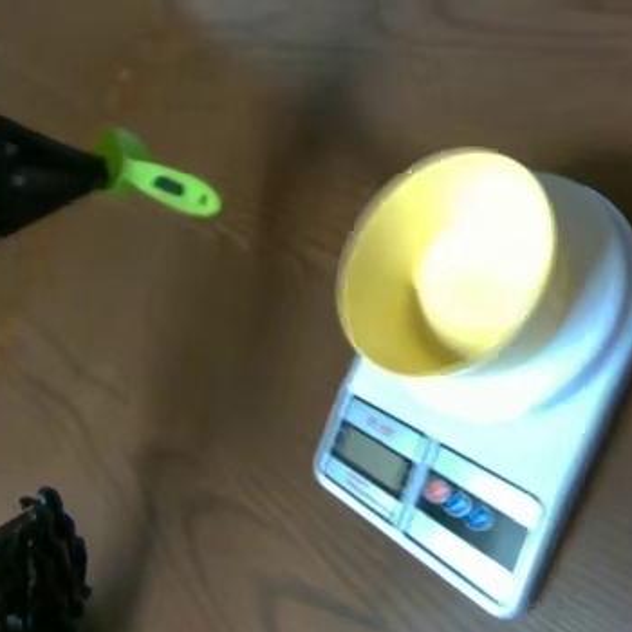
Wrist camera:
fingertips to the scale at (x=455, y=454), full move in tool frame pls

right 5.6 centimetres, then down 12.3 centimetres, then forward 18.4 centimetres

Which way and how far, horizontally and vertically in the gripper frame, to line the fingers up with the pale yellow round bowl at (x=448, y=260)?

right 5.5 centimetres, then down 3.5 centimetres

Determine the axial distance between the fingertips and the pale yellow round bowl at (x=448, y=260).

about 24.4 centimetres

